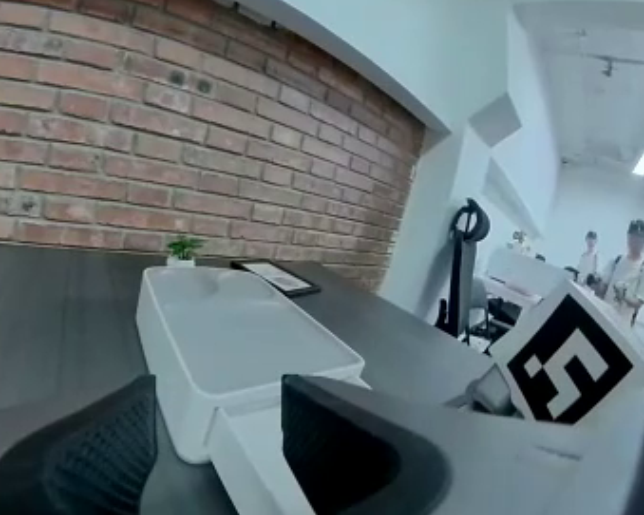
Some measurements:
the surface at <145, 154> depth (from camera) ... 53 cm
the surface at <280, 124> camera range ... 77 cm
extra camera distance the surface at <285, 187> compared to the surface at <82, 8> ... 53 cm
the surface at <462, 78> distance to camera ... 116 cm
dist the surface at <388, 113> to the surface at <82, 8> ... 105 cm
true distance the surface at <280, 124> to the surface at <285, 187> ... 19 cm
